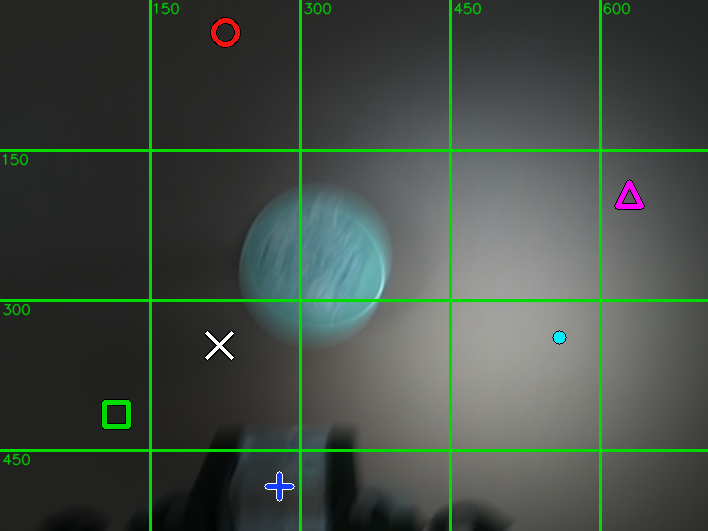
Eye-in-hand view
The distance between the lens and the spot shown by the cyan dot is 23 inches.
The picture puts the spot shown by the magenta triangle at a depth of 22 inches.
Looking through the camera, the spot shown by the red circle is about 21 inches away.
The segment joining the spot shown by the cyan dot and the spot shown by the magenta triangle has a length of 6 inches.
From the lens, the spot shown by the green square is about 24 inches away.
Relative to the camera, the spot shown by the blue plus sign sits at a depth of 5 inches.
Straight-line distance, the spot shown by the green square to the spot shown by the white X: 6 inches.
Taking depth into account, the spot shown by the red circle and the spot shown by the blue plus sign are 20 inches apart.
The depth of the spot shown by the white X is 23 inches.
